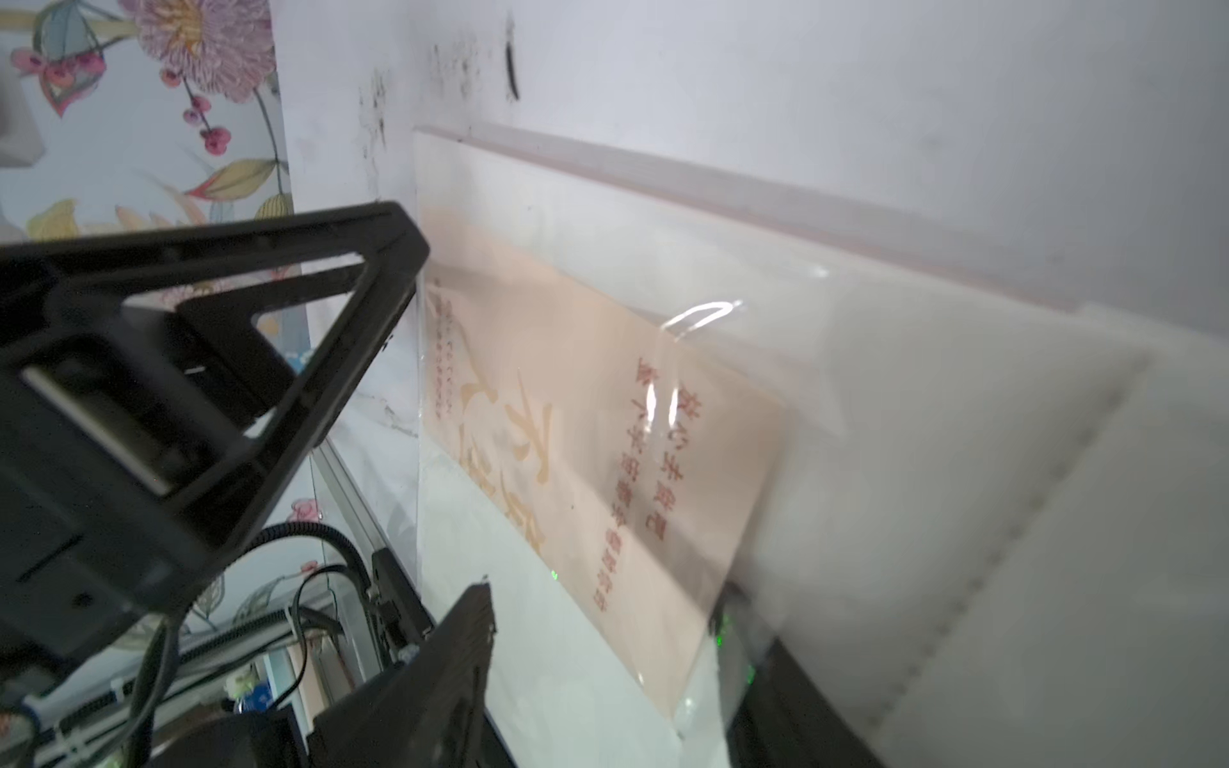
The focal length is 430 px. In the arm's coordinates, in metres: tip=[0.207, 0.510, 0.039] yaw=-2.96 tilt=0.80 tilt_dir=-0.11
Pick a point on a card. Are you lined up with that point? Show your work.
Card: at (598, 466)
Where the gripper would land if lowered straight down: (650, 575)
Error right in the image ≈ -0.017 m
Error up in the image ≈ 0.021 m
Image right, in the arm's axes = (cos(yaw), sin(yaw)) = (cos(-2.96), sin(-2.96)) = (-0.984, -0.181)
Image up, in the arm's axes = (-sin(yaw), cos(yaw)) = (0.181, -0.984)
Move = error right · image right + error up · image up = -0.017 · (-0.984, -0.181) + 0.021 · (0.181, -0.984) = (0.021, -0.018) m
Goal = tip + move = (0.207, 0.510) + (0.021, -0.018) = (0.228, 0.492) m
Length of the move = √(0.021² + (-0.018)²) = 0.028 m
Lined up (within 0.02 m)? 0.028 ≥ 0.02, so no
